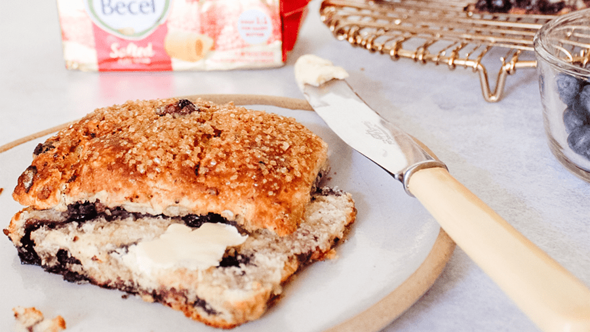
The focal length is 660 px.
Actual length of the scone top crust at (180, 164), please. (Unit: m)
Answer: 0.083 m
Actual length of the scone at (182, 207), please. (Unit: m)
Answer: 0.095 m
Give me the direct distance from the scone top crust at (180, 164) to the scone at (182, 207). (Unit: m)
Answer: 0.012 m
